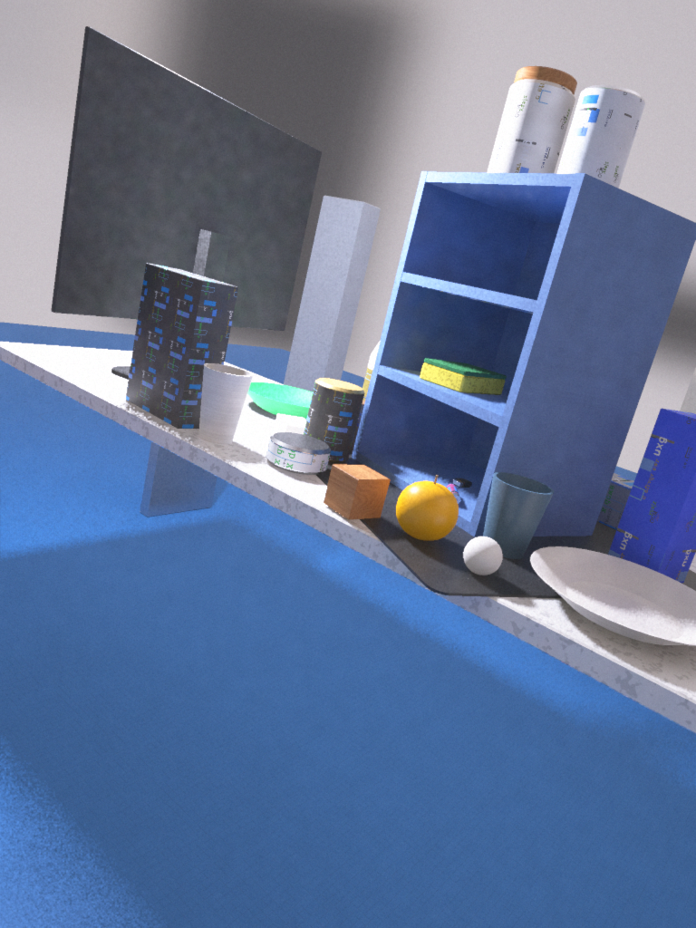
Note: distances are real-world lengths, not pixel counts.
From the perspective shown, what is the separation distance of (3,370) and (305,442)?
3228 millimetres

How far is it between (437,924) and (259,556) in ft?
4.086

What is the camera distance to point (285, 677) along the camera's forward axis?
61.34 inches

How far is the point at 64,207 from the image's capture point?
38.35 inches

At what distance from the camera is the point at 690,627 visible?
699 millimetres

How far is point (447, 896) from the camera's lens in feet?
3.575

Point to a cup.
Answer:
(222, 401)

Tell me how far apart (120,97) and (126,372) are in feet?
1.446

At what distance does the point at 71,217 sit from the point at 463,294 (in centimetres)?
56.6

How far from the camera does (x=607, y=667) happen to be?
2.016ft

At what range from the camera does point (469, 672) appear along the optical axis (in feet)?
5.800

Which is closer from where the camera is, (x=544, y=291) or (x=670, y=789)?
(x=544, y=291)

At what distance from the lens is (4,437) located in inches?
103.80

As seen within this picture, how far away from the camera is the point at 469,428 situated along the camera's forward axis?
115.1 centimetres

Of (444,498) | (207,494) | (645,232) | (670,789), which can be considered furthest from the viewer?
(207,494)

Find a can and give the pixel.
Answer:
(334, 416)

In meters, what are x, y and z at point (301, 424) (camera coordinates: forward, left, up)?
(1.100, 0.074, 0.063)

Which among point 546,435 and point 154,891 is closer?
point 546,435

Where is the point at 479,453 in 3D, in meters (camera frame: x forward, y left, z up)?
(1.146, -0.218, 0.017)
